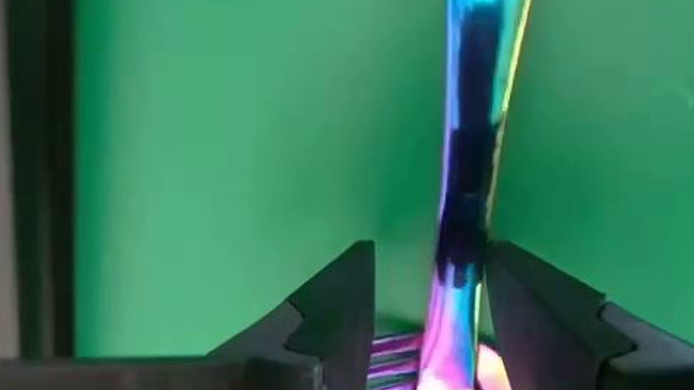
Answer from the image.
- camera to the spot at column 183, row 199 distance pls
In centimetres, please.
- 11.9 cm
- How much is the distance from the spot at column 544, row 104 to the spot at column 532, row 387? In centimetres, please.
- 5.3 cm
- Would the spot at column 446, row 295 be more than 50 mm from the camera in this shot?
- yes
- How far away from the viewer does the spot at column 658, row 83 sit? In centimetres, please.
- 8.7 cm
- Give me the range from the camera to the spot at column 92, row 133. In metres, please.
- 0.119 m
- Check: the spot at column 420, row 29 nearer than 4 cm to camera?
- no
